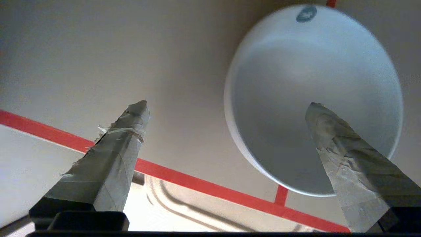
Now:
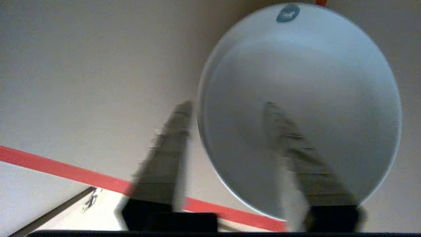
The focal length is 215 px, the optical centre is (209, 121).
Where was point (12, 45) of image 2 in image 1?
[50, 28]
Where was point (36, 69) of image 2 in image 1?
[70, 51]
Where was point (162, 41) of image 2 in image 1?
[187, 35]
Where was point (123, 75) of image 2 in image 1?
[149, 62]
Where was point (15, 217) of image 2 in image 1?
[23, 199]
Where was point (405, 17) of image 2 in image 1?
[401, 31]
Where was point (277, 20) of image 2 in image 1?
[297, 20]
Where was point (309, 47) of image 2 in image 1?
[320, 47]
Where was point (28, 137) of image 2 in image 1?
[58, 113]
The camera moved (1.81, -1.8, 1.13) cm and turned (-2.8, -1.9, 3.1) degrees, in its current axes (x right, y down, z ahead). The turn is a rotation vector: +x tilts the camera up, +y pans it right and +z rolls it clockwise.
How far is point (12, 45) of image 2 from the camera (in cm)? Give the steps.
In image 1: (50, 28)
Lens distortion: small
Without the rotation = (50, 28) rotated by (2.8, 1.9, -3.1) degrees = (53, 26)
Shift in x = 53 - 12 = 41 px
Pixels from centre = 53 - 209 = -156 px
Depth = (focal length * move right - pixels from centre * move ahead) / shift = (215 * 1.81 - (-156) * 1.13) / 41 = (389.15 - (-176.28)) / 41 = 565.43 / 41 = 13.8 cm
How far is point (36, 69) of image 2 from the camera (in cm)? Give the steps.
In image 1: (70, 51)
Lens distortion: small
Without the rotation = (70, 51) rotated by (2.8, 1.9, -3.1) degrees = (74, 48)
Shift in x = 74 - 36 = 38 px
Pixels from centre = 74 - 209 = -135 px
Depth = (focal length * move right - pixels from centre * move ahead) / shift = (215 * 1.81 - (-135) * 1.13) / 38 = (389.15 - (-152.55)) / 38 = 541.7 / 38 = 14.3 cm
